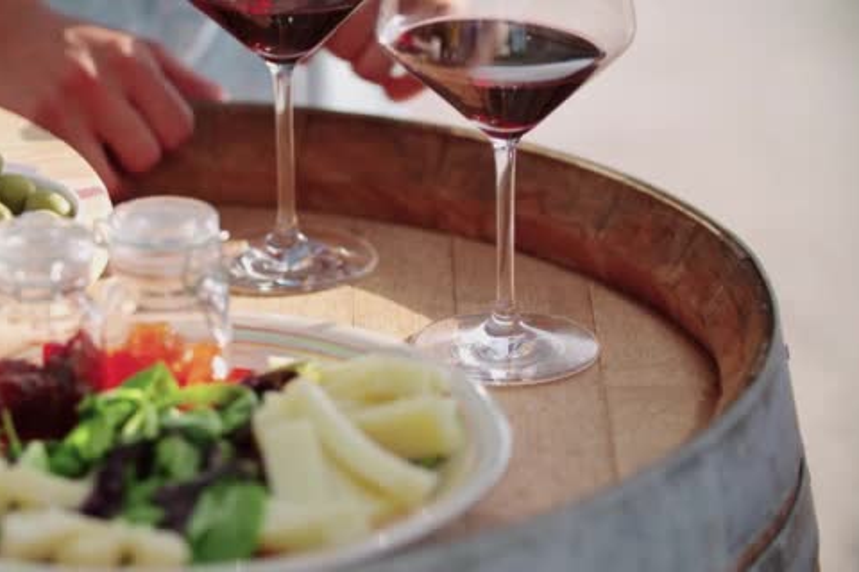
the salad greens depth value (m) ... 0.89
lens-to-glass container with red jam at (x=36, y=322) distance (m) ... 0.97
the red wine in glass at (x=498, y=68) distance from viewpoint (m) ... 1.03
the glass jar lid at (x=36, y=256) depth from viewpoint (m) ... 0.96
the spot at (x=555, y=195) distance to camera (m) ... 1.23
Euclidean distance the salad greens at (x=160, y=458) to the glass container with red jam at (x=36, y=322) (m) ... 0.11
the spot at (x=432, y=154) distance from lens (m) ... 1.29
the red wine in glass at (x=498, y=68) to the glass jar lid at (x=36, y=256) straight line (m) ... 0.22
